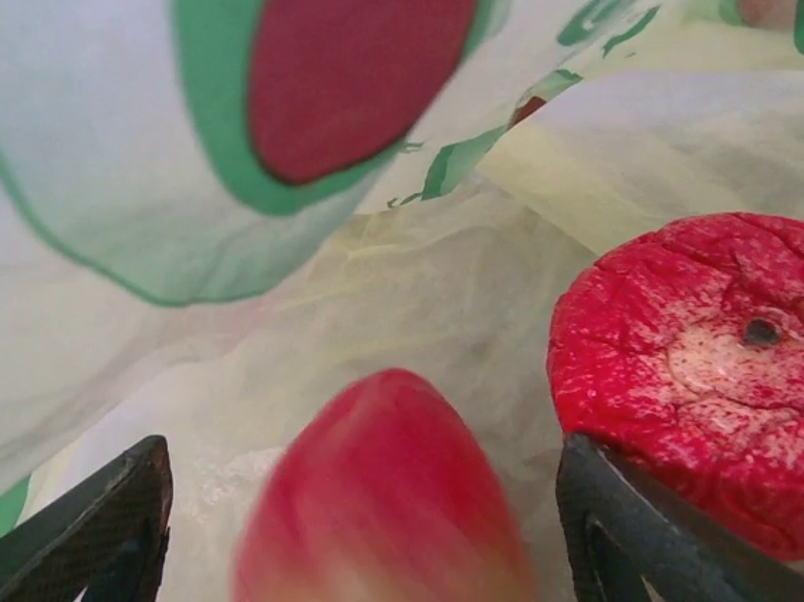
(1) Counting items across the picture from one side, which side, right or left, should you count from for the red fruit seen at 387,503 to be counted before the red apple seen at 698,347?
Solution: left
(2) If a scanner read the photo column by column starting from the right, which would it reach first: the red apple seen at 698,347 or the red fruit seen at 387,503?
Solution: the red apple
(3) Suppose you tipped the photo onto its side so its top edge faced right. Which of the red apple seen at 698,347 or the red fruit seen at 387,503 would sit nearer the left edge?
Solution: the red fruit
